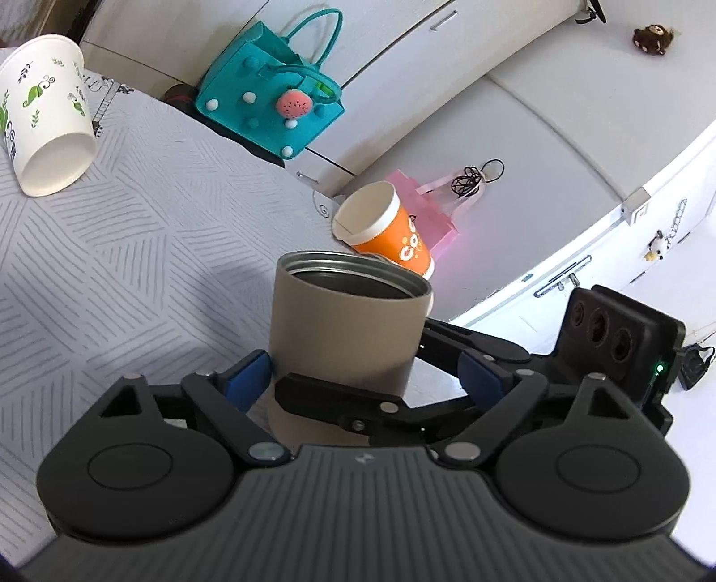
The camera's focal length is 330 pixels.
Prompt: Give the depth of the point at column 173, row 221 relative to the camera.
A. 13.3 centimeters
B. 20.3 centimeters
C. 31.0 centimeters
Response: B

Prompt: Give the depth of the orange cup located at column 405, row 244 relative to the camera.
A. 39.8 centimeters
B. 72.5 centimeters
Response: A

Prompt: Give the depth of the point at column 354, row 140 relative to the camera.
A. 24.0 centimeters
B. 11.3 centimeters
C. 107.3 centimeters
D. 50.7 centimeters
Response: C

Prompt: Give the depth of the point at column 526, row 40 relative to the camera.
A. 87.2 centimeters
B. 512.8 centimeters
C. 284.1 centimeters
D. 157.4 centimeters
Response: A

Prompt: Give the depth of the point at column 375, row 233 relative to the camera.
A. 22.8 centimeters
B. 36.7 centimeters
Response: B

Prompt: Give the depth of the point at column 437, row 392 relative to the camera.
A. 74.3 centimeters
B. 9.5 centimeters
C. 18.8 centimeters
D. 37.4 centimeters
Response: D

